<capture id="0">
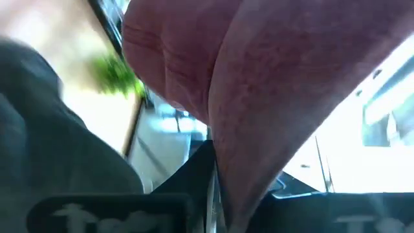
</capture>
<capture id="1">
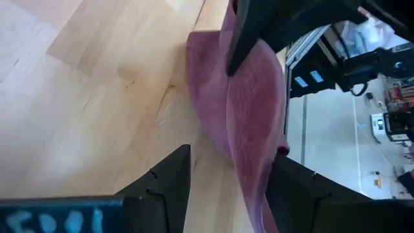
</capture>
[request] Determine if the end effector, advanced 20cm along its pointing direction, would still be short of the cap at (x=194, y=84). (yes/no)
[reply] No.
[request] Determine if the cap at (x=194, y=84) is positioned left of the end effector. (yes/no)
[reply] Yes.
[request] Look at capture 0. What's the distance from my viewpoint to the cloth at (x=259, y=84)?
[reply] 8cm.
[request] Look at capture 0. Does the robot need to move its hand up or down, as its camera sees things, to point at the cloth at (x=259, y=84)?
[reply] It has to go up to point at the cloth at (x=259, y=84).
